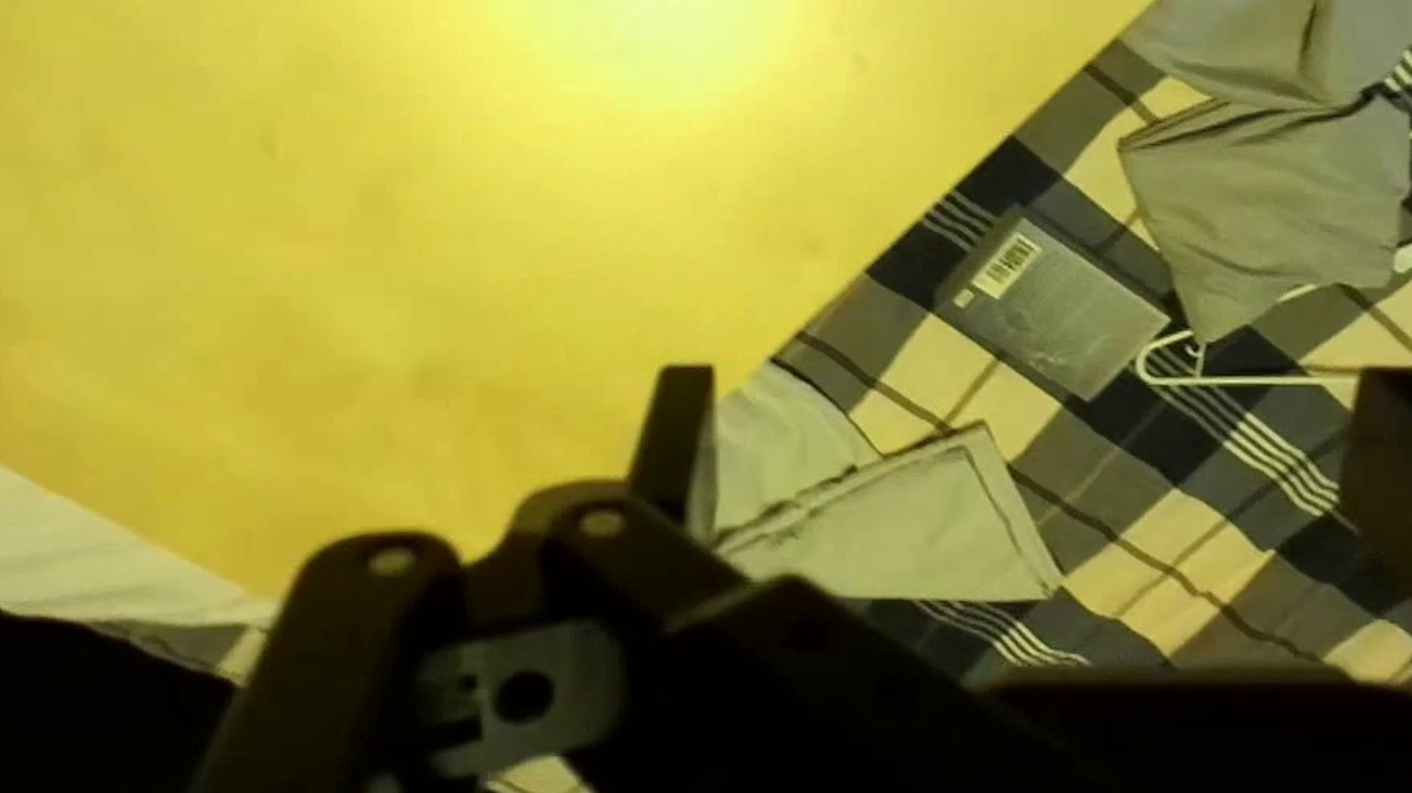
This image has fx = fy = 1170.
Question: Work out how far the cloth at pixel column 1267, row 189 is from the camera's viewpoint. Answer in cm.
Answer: 91.8 cm.

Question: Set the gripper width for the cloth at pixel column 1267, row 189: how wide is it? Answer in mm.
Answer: That'd be about 198 mm.

